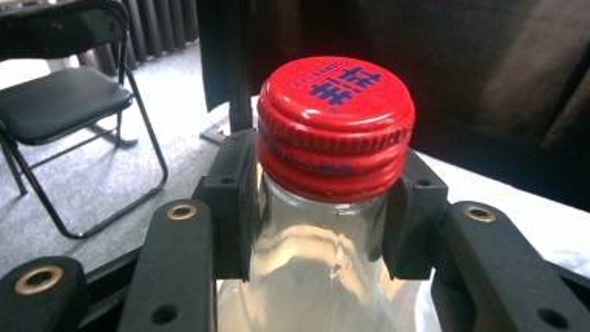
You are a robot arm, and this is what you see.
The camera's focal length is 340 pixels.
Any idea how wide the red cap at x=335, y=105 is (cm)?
3.3 cm
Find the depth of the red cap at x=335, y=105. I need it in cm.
7.1 cm
